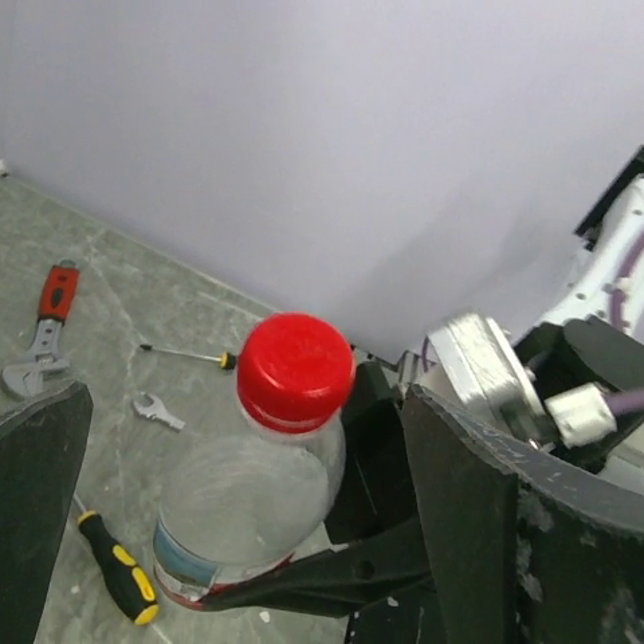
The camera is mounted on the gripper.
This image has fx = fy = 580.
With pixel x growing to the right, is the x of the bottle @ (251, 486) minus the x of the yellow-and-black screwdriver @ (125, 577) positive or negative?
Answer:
positive
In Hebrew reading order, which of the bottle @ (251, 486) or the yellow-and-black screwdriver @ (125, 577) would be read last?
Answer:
the yellow-and-black screwdriver
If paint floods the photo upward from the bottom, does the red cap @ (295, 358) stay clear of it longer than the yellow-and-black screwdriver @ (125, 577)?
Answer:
yes
